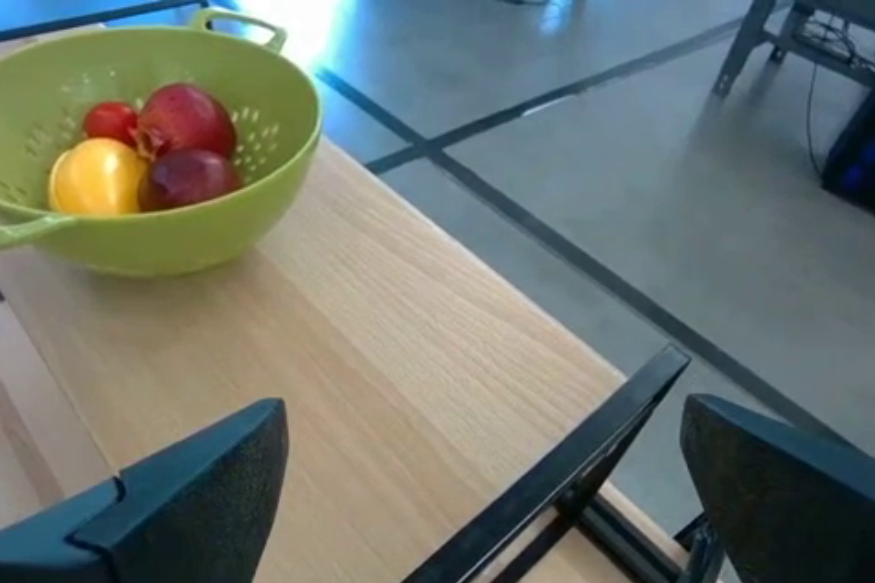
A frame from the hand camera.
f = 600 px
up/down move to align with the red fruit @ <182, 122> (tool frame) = 4.8cm up.
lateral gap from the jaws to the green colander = 20.5cm left.
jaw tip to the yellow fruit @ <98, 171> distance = 24.1cm.
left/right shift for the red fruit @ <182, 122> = 13.4cm left.
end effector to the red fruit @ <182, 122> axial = 20.1cm.
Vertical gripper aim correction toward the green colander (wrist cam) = Up.
